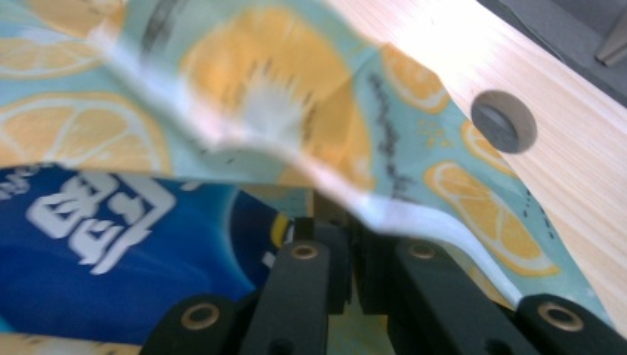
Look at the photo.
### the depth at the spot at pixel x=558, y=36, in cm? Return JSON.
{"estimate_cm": 130.0}

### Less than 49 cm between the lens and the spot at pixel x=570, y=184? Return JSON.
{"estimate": true}

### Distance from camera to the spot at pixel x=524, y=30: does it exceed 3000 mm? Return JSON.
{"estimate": false}

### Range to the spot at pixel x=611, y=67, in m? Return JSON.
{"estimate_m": 1.280}

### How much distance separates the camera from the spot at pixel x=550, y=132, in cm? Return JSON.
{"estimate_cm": 23.0}

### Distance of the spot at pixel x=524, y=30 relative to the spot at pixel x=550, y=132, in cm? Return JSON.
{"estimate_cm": 137.4}

